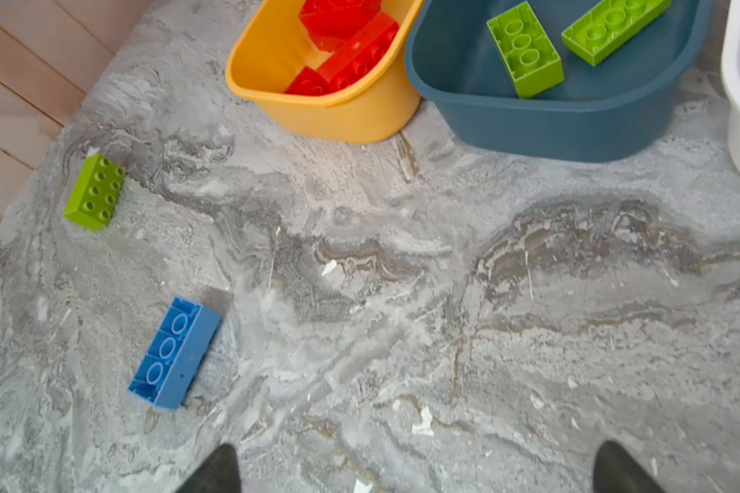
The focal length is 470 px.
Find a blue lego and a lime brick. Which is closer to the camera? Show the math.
Blue lego: pixel (170, 362), depth: about 32.5 cm
Lime brick: pixel (92, 205), depth: about 46.4 cm
Compare the depths: 32.5 < 46.4
Closer to the camera: blue lego
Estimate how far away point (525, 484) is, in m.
0.224
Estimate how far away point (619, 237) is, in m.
0.263
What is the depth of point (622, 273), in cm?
25.3
